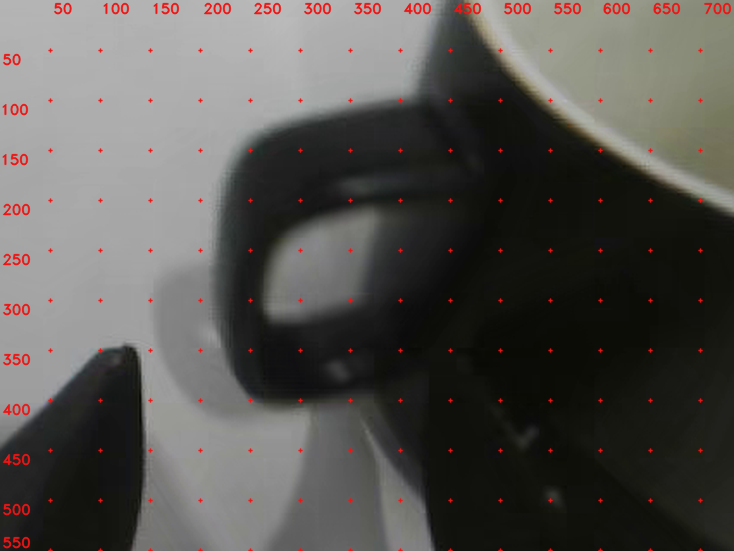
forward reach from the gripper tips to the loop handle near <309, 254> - 0.06 m
